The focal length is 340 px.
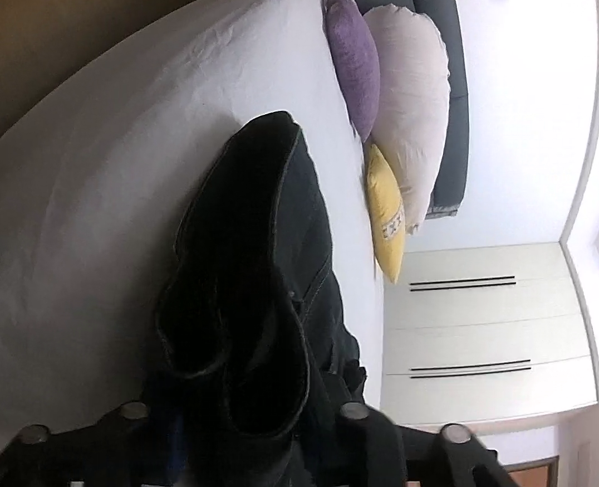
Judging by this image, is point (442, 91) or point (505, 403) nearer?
point (442, 91)

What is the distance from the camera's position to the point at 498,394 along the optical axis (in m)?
2.72

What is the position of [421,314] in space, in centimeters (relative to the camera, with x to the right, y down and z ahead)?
(119.1, 65.9, 313.6)

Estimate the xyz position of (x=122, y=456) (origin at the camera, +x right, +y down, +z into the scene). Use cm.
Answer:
(-3.5, 4.4, 5.5)

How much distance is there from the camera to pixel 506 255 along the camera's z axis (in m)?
3.02

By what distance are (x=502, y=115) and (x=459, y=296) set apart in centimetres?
173.9

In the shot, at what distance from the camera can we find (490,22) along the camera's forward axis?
1597 millimetres

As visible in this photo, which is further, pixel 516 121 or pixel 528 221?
pixel 528 221

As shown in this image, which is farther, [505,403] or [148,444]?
[505,403]

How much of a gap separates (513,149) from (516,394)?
2227 mm

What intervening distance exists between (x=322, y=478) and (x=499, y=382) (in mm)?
3552

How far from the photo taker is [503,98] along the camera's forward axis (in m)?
1.94

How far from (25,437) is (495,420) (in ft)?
12.04

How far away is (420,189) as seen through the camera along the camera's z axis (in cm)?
148.5

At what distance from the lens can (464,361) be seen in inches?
114.16

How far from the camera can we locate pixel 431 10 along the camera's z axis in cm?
157.2

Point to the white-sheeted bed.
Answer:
(75, 211)

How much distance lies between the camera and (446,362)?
295.3 cm
